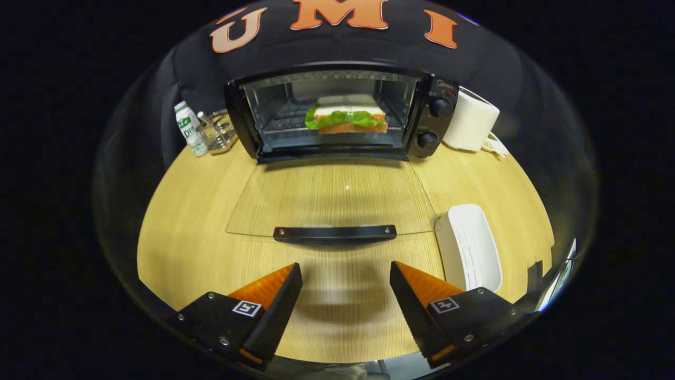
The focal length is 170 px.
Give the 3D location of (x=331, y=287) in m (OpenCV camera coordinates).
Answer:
(-0.011, 0.114, 0.167)

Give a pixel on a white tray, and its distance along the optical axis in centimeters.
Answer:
(470, 248), 14.8 centimeters

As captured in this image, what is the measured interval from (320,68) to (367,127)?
114mm

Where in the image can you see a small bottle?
(190, 129)

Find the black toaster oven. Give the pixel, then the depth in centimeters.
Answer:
(434, 113), 18.7 centimeters

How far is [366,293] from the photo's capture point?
0.529 ft

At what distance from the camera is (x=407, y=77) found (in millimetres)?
160

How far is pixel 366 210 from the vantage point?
0.232 m

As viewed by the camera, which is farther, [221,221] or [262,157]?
[262,157]

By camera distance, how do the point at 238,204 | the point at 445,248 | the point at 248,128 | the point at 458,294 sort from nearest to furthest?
the point at 458,294
the point at 445,248
the point at 248,128
the point at 238,204

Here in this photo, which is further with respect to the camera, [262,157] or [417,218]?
[262,157]

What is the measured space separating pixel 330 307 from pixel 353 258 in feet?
0.236

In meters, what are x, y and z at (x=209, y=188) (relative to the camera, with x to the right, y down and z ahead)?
(-0.257, -0.019, 0.260)

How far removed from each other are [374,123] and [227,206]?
26.6 cm

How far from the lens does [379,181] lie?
266mm

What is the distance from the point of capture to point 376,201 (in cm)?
24.1

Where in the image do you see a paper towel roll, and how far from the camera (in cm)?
(471,120), 24.2 cm

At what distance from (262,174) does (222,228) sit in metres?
0.126

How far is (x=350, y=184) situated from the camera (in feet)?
0.857

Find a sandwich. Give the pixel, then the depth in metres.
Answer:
(350, 117), 0.206 metres

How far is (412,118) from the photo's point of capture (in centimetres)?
21.2

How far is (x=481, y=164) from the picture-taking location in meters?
0.304

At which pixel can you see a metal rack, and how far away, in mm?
(217, 132), 283 mm
